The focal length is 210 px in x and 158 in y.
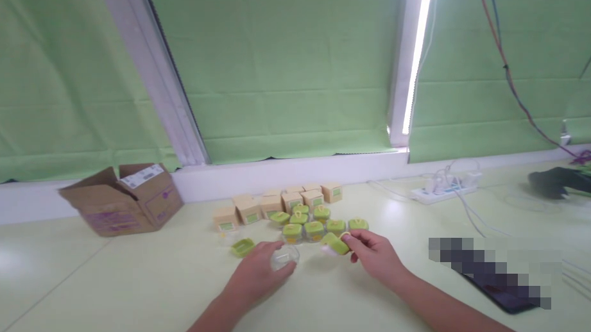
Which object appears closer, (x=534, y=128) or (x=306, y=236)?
(x=306, y=236)

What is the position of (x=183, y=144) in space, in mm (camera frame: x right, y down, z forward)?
(-372, -93, 746)

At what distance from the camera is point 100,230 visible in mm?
605

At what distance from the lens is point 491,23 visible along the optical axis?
0.603 meters

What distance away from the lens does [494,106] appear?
711 millimetres

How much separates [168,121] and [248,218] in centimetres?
47.7

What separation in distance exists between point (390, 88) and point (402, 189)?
48.9 cm

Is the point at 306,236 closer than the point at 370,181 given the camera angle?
Yes

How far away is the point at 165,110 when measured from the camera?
69.1cm

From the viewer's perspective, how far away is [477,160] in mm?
757

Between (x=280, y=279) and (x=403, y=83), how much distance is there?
85.5cm

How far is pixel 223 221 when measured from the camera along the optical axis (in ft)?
1.786

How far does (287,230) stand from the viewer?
0.469 metres

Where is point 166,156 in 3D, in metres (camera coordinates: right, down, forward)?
(-0.467, -0.043, 0.816)

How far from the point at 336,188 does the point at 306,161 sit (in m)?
0.191

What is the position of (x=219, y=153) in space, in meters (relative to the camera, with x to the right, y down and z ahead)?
(-0.276, -0.057, 0.802)

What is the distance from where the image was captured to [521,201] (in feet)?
1.820

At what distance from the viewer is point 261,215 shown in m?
0.592

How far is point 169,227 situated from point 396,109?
0.918m

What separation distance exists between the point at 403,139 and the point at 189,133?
0.784 m
